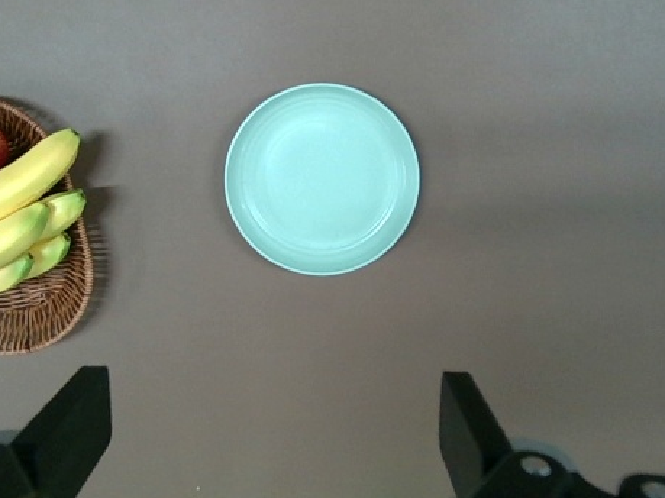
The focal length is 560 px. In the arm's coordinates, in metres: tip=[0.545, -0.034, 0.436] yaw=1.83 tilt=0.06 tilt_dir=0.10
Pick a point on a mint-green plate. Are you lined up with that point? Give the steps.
Mint-green plate: pixel (322, 177)
Spot straight below the gripper: (306, 190)
Offset right in the picture ≈ 0.017 m
Offset up in the picture ≈ 0.013 m
Picture right, in the arm's axes = (cos(yaw), sin(yaw)) = (cos(1.83), sin(1.83)) = (-0.256, 0.967)
Picture up, in the arm's axes = (-sin(yaw), cos(yaw)) = (-0.967, -0.256)
Move = offset right × picture right + offset up × picture up = 0.017 × (-0.256, 0.967) + 0.013 × (-0.967, -0.256) = (-0.017, 0.013) m
Target = tip + move = (0.545, -0.034) + (-0.017, 0.013) = (0.528, -0.021) m
Distance to move = √((-0.017)² + 0.013²) = 0.021 m
Lined up (within 0.02 m)? 0.021 ≥ 0.02, so no
